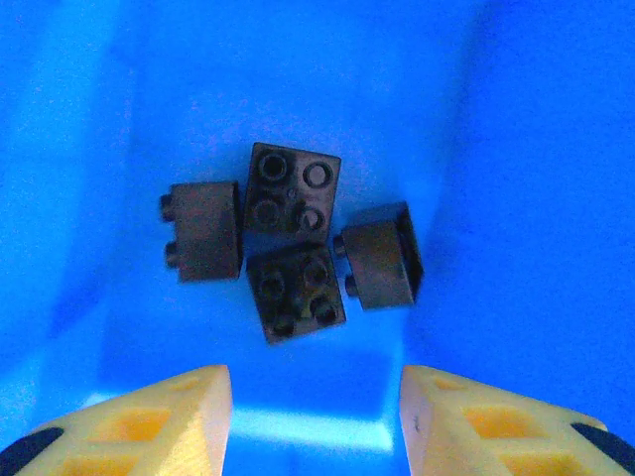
If your eyes travel up the frame, which of the small black plastic cube brick @ (292, 280) or the small black lego cube @ (292, 185) is the final one they meet? the small black lego cube
If a level laser beam moves downward across the image from its top, which of the small black lego cube @ (292, 185) or the small black plastic cube brick @ (292, 280) does it cross first? the small black lego cube
